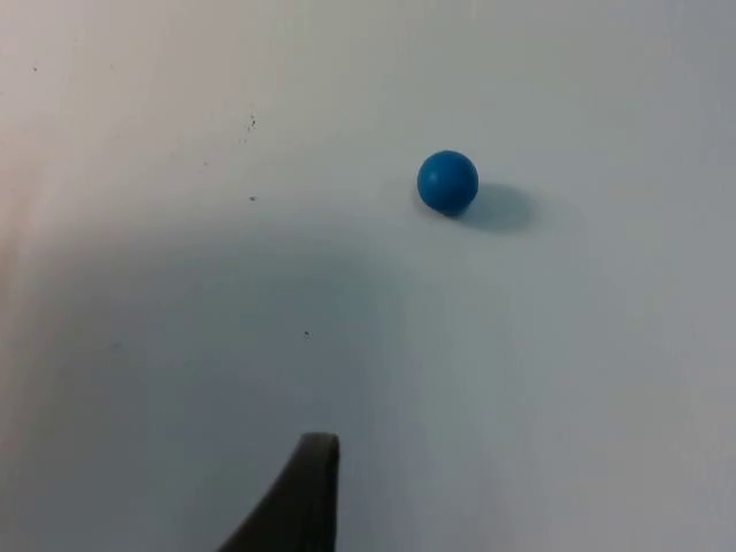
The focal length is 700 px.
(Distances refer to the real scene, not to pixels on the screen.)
[INFO] the point at 414,21 / the point at 276,265 distance: 10 inches
[INFO] range to the point at 531,236: 19 inches
[INFO] extra depth of the point at 276,265 over the point at 365,470: 3 inches
[INFO] point-to-point distance the point at 365,470–the point at 90,301: 8 inches
[INFO] camera depth of the point at 421,27: 23 inches
[INFO] viewer distance to the point at 511,499: 15 inches
[INFO] camera range to the point at 414,21: 23 inches
